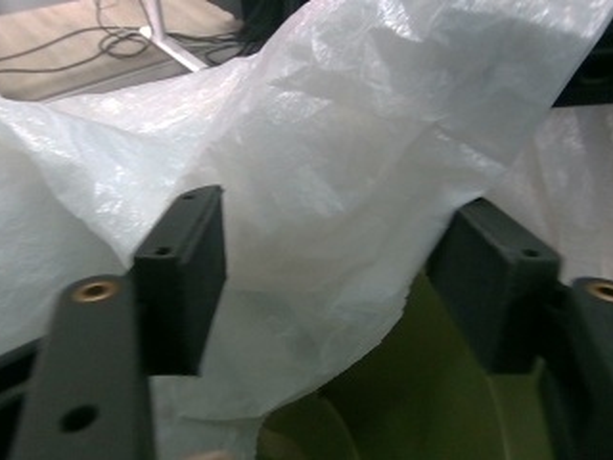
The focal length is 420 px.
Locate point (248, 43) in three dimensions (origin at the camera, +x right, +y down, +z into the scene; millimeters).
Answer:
(-272, -869, 1926)

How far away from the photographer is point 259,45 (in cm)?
187.9

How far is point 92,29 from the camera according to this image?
1.972 meters

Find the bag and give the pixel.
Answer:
[282,192]

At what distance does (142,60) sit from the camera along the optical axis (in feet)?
5.982

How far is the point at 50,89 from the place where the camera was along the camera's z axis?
1.629m

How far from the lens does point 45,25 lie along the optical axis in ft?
6.454

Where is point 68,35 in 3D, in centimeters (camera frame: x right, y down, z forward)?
(-111.3, -90.8, 191.9)

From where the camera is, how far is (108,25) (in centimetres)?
199.1

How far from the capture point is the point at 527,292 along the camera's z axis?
76 mm

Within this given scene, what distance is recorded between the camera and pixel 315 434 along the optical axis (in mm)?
294
